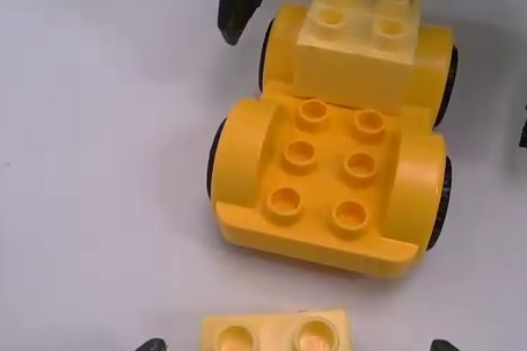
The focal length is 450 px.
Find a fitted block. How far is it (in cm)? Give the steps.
Location: (357, 41)
Edge pixels: (299, 32), (415, 54)
Apparent span = √((415 − 299)² + (54 − 32)²) = 118 px
Physical span ≈ 3.2 cm
Depth = focal length × physical span ÷ apparent span = 450 × 3.2 ÷ 118 = 12.2 cm
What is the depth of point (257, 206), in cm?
11.5
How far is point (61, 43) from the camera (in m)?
0.181
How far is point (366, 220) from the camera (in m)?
0.109
